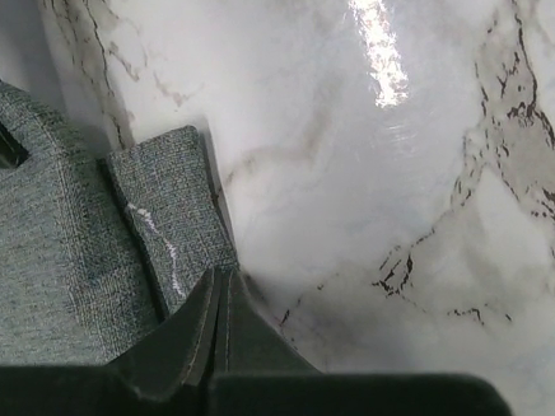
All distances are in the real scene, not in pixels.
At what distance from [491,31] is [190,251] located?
0.323ft

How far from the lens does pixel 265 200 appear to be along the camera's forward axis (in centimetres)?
14.5

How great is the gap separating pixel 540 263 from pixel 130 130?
123 mm

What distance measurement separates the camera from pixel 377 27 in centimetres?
12.6

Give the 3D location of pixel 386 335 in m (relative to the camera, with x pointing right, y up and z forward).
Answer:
(0.029, -0.035, 0.137)

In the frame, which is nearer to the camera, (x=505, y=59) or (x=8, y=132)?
(x=505, y=59)

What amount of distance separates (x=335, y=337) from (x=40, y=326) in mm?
111

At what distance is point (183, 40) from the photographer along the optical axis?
0.485 ft

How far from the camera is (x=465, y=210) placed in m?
0.12

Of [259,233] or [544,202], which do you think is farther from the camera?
[259,233]

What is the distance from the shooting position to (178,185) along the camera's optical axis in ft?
0.49

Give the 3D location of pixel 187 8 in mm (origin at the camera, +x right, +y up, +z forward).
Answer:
(-26, 59, 146)

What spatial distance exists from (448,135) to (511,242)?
0.03m

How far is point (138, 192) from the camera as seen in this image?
0.15 meters

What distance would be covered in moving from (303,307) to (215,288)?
0.105 ft

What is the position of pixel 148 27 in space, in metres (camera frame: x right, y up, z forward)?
(-0.040, 0.056, 0.152)

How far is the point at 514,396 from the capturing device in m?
0.13

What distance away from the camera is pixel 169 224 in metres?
0.15

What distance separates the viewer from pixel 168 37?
0.15 metres
